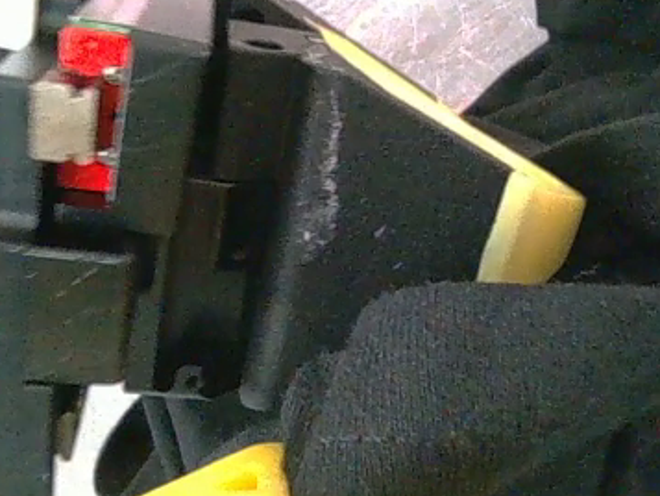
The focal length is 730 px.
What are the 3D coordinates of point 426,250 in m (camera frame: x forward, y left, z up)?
(0.113, -0.015, 0.000)

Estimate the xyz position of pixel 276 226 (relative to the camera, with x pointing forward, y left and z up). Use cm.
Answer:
(11.1, 0.8, 0.3)

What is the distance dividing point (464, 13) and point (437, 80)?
0.041 meters

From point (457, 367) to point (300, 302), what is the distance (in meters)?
0.039

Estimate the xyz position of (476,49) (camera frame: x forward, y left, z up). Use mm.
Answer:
(360, -73, 100)

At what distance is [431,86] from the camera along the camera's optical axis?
36.9cm

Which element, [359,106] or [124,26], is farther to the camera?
[359,106]

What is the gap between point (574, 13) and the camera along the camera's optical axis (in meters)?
0.284

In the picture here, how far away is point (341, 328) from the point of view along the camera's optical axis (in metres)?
0.115

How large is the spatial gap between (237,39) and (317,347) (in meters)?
0.049

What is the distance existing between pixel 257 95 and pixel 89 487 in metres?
0.371

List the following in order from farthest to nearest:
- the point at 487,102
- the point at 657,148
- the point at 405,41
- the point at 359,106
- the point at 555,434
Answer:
the point at 405,41, the point at 487,102, the point at 657,148, the point at 359,106, the point at 555,434

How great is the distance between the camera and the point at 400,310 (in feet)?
0.275

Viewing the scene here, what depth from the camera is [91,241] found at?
86 millimetres

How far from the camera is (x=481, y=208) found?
112mm

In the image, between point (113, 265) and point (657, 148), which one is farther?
point (657, 148)

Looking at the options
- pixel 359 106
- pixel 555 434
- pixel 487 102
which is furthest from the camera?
pixel 487 102

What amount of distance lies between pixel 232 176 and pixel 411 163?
0.026 metres

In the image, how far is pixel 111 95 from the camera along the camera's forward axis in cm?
8.1

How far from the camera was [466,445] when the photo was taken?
0.073m

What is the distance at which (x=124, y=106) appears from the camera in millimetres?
79
